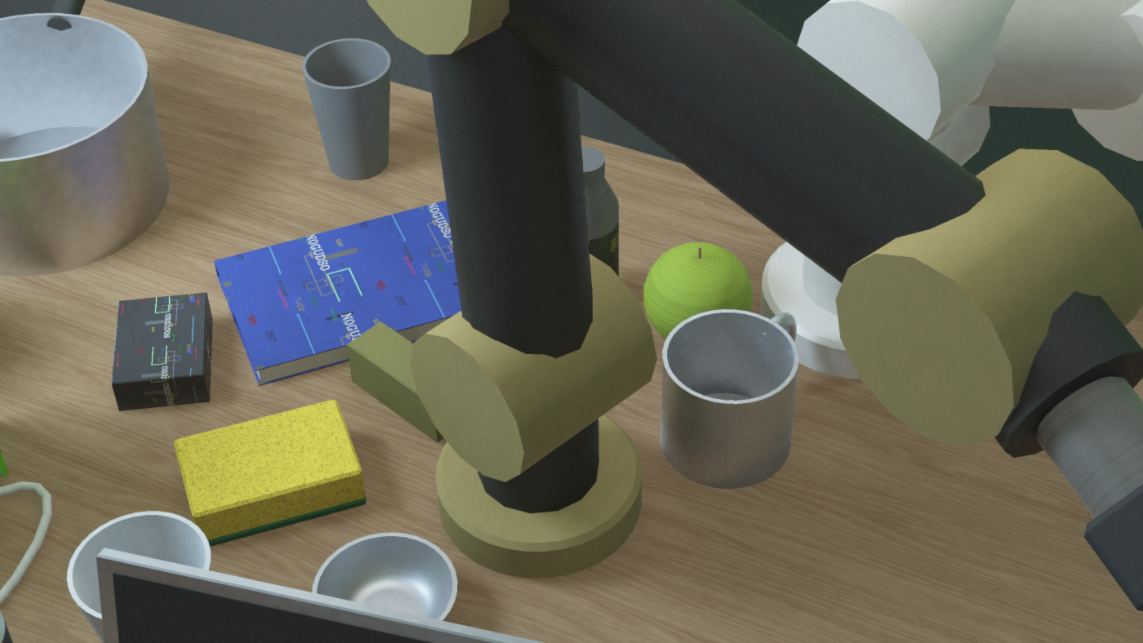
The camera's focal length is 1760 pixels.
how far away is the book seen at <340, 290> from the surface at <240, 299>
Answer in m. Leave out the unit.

0.08

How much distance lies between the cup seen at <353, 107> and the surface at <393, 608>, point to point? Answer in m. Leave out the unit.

0.45

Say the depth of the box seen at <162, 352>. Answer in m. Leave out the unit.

1.27

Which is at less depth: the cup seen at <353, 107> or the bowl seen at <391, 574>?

bowl

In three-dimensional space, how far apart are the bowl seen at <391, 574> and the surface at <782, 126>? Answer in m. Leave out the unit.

0.45

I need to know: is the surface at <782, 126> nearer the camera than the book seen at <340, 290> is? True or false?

true

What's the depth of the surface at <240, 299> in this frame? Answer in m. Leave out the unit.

1.33

